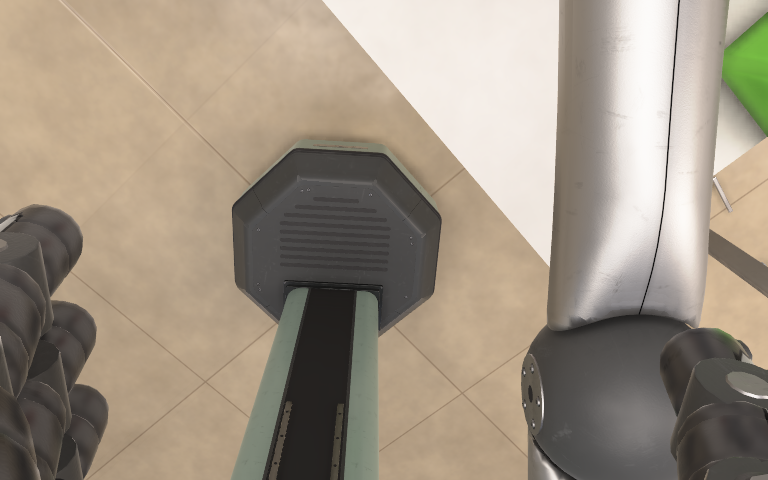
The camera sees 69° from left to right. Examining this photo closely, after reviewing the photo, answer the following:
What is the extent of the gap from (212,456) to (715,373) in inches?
82.45

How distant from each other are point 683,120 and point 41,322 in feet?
0.807

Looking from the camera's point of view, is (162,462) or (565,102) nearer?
(565,102)

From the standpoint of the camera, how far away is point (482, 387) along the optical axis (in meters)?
1.863

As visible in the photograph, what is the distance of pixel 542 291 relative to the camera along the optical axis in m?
1.729

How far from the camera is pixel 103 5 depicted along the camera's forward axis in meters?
1.407

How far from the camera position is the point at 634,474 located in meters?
0.258

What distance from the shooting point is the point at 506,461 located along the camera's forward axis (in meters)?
1.985

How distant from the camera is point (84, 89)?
4.870 feet

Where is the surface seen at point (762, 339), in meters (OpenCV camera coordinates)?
(1.214, 0.319, 1.804)

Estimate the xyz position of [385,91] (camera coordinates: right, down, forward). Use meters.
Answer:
(0.004, -0.395, 1.495)

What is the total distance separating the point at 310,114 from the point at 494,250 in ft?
2.176

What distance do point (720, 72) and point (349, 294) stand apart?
3.885ft

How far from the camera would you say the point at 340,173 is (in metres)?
1.339

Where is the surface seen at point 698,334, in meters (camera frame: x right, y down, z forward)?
(0.072, 0.022, 0.129)

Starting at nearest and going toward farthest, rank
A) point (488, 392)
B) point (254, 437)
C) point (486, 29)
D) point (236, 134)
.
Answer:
point (486, 29) → point (254, 437) → point (236, 134) → point (488, 392)

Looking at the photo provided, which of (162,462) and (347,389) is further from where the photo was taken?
(162,462)

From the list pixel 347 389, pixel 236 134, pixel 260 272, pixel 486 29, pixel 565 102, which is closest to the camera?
pixel 565 102

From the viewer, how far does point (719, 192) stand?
5.268 feet

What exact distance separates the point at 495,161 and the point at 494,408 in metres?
1.330

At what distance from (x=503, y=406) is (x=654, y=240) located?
5.763ft

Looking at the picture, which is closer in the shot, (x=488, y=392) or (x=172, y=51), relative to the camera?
(x=172, y=51)

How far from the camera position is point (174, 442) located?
1.935m
